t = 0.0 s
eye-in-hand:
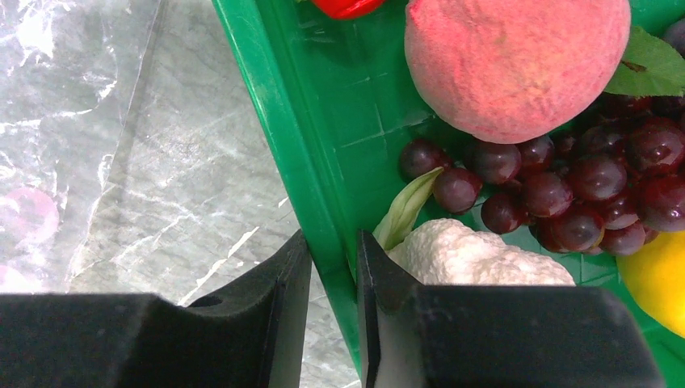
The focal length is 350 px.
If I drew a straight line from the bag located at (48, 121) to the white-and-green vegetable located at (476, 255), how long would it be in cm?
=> Straight-line distance, the bag located at (48, 121) to the white-and-green vegetable located at (476, 255): 19.5 cm.
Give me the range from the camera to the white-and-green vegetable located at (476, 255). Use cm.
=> From where the picture was taken, the white-and-green vegetable located at (476, 255) is about 13.5 cm away.
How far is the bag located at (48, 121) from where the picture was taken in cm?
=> The bag located at (48, 121) sits 15.7 cm from the camera.
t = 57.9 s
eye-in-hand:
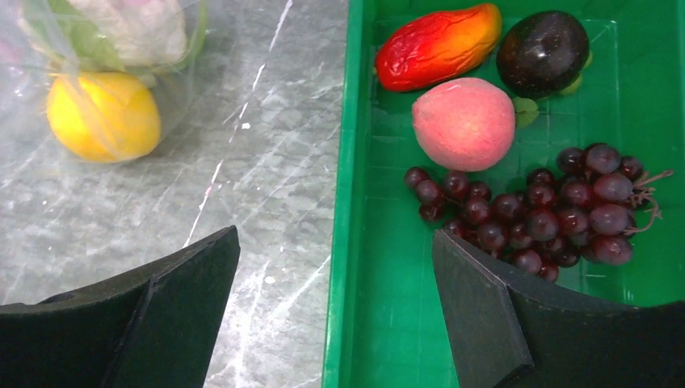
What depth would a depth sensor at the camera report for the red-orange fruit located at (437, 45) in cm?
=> The estimated depth of the red-orange fruit located at (437, 45) from the camera is 27.0 cm.
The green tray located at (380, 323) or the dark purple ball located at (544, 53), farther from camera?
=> Of the green tray located at (380, 323) and the dark purple ball located at (544, 53), the one farther from the camera is the green tray.
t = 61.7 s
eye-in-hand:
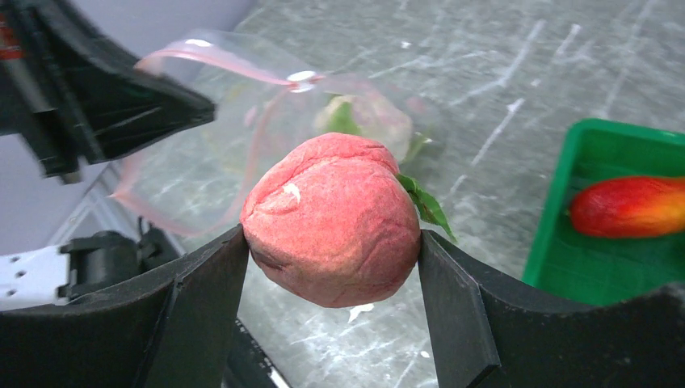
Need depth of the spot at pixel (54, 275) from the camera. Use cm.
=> The photo places the spot at pixel (54, 275) at a depth of 35.9 cm.
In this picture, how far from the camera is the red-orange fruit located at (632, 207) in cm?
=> The z-distance from the camera to the red-orange fruit located at (632, 207) is 29.6 cm.
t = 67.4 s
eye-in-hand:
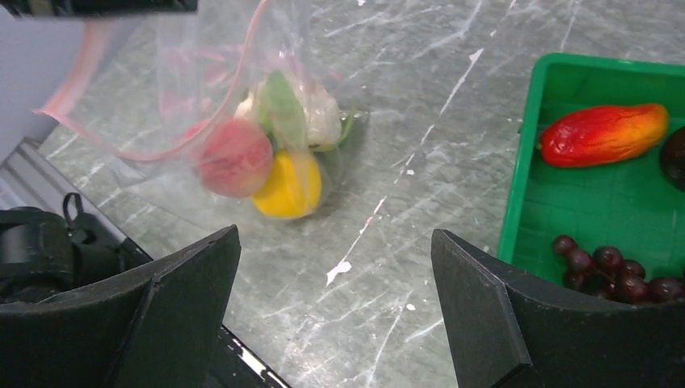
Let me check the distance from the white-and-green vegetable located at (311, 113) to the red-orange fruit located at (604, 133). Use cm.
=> A straight line from the white-and-green vegetable located at (311, 113) to the red-orange fruit located at (604, 133) would be 26.8 cm long.
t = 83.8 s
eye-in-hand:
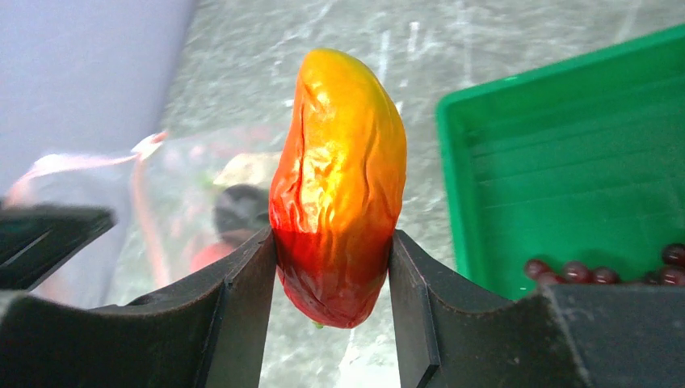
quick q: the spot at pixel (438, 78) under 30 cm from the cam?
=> No
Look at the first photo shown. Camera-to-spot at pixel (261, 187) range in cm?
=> Looking through the camera, the spot at pixel (261, 187) is about 18.1 cm away.
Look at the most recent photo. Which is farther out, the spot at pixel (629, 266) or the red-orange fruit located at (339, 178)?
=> For the spot at pixel (629, 266) versus the red-orange fruit located at (339, 178), the deeper object is the spot at pixel (629, 266).
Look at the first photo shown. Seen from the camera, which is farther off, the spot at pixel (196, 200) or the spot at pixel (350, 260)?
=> Looking at the spot at pixel (196, 200) and the spot at pixel (350, 260), the one further back is the spot at pixel (196, 200).
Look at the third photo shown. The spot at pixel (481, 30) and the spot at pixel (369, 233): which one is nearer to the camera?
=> Comparing the spot at pixel (481, 30) and the spot at pixel (369, 233), the smaller distance from the camera belongs to the spot at pixel (369, 233).
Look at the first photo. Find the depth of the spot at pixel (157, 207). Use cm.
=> The z-distance from the camera to the spot at pixel (157, 207) is 17.8 cm.
